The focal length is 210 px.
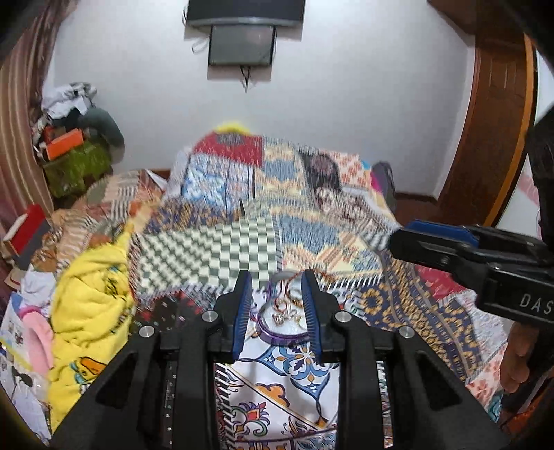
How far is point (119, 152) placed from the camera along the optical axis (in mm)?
1272

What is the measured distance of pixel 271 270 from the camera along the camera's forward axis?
1.056 feet

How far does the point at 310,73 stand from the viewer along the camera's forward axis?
3.781 feet

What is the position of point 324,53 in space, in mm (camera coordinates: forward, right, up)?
(1062, 317, 1136)

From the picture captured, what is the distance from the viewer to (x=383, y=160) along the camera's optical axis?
1.617 metres

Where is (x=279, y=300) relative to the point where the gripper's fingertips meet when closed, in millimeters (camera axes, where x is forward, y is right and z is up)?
(133, 3, -66)

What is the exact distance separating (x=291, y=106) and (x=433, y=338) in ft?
4.777

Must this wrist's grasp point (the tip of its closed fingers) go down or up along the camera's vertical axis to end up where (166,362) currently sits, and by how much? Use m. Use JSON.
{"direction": "down", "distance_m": 0.017}

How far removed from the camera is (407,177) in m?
1.755

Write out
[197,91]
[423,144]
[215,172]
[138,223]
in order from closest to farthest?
[138,223], [215,172], [197,91], [423,144]

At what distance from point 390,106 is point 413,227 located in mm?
1698

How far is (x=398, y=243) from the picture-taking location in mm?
108

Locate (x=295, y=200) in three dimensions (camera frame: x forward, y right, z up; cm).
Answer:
(63.6, 5.5, 6.8)

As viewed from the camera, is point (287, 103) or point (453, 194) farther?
point (453, 194)

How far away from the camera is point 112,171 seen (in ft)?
4.388

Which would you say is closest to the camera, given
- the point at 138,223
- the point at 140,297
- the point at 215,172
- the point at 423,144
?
the point at 140,297

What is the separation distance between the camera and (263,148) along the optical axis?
76.5 cm

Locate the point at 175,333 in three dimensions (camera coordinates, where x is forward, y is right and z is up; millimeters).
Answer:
(69, -40, -44)

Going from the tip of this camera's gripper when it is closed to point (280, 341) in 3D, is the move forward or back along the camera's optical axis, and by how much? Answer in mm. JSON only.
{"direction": "forward", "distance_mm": 100}

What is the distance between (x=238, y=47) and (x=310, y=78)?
1.710 ft

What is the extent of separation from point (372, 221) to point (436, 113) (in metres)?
1.678

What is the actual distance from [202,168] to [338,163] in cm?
51.2

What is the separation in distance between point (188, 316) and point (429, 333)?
0.360 m

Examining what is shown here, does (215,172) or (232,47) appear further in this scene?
(232,47)

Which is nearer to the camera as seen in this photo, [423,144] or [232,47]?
[232,47]

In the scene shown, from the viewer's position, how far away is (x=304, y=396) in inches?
6.84

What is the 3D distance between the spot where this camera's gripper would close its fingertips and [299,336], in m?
0.133
